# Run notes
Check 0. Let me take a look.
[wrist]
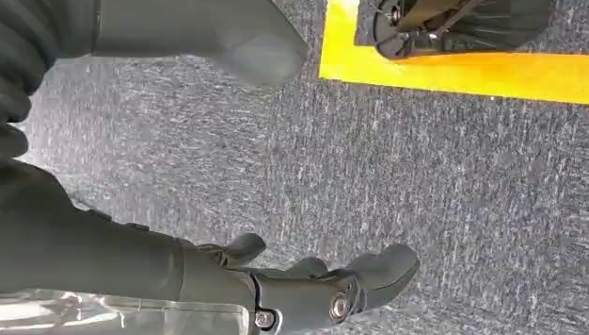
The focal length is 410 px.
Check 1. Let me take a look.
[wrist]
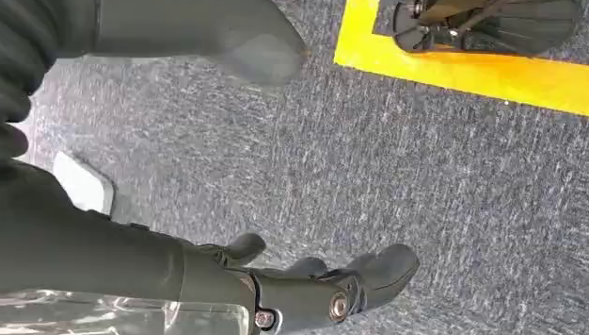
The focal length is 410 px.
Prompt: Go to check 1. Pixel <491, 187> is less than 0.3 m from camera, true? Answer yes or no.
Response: no

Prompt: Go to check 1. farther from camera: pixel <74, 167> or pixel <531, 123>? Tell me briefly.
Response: Measured from the camera, the farther of pixel <74, 167> and pixel <531, 123> is pixel <74, 167>.

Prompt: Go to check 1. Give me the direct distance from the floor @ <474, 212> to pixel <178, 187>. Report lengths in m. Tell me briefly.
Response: Straight-line distance, the floor @ <474, 212> to pixel <178, 187>: 0.619 m.

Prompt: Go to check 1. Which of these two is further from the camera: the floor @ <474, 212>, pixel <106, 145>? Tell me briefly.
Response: Of the floor @ <474, 212> and pixel <106, 145>, the more remote from the camera is pixel <106, 145>.

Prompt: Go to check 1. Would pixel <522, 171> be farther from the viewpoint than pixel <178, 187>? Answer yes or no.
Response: no

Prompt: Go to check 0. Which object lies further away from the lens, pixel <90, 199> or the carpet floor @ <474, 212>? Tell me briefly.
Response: Of pixel <90, 199> and the carpet floor @ <474, 212>, the camera is farther from pixel <90, 199>.

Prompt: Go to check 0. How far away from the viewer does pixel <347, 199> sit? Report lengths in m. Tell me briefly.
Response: Pixel <347, 199> has a depth from the camera of 0.672 m.

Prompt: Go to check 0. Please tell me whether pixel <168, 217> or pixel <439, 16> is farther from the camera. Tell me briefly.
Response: Looking at pixel <168, 217> and pixel <439, 16>, the one further back is pixel <168, 217>.

